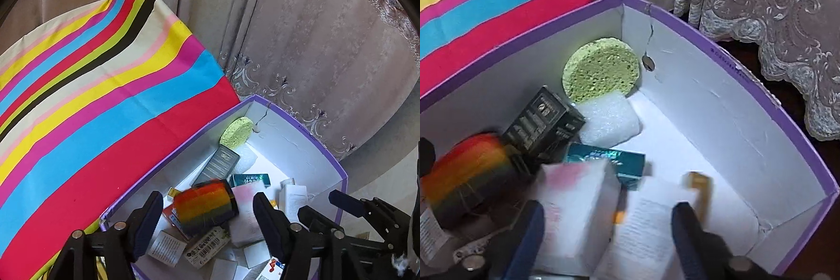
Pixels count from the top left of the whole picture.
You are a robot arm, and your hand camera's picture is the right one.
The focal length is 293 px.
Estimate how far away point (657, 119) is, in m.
0.308
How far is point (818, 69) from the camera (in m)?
0.668
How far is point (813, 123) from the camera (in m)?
0.714
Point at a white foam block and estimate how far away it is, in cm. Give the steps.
Location: (611, 120)
Edges: (580, 131), (635, 111)
Apparent span = sqrt((635 - 580)^2 + (131 - 111)^2) = 59 px
Physical span ≈ 5.9 cm
Distance from the camera = focal length * physical span / apparent span = 293 * 5.9 / 59 = 29.3 cm
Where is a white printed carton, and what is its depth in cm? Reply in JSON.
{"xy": [643, 239], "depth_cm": 22.2}
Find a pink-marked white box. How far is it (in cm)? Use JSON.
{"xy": [579, 215], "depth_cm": 20.7}
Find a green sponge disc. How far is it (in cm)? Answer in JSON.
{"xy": [602, 68], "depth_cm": 27.7}
